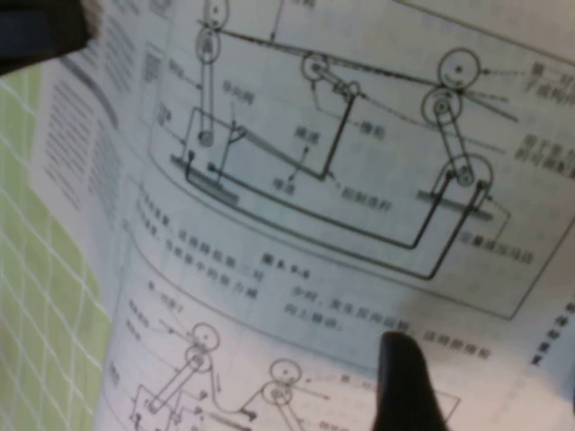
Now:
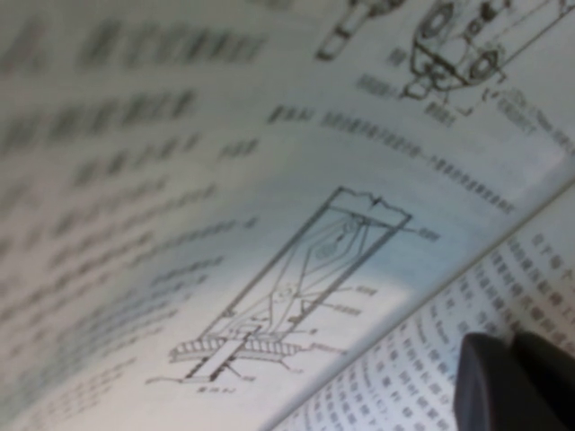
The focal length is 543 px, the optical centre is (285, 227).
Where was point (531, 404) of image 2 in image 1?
on the gripper
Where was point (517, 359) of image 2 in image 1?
on the gripper
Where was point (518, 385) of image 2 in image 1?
on the gripper
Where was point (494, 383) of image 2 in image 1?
on the gripper
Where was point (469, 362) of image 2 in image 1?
on the gripper
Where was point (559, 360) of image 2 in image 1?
on the gripper
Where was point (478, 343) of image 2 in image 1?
on the gripper
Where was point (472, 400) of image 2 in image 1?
on the gripper
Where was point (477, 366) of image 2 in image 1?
on the gripper
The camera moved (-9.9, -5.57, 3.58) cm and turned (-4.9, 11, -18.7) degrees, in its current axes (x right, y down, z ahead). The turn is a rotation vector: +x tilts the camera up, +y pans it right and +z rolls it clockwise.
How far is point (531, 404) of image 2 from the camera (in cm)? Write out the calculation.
Same point in image 1: it moves with the camera, so can't triangulate
Depth ≈ 8.8 cm
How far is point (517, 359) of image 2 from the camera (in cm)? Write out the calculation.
Same point in image 1: it moves with the camera, so can't triangulate
Depth ≈ 10.5 cm
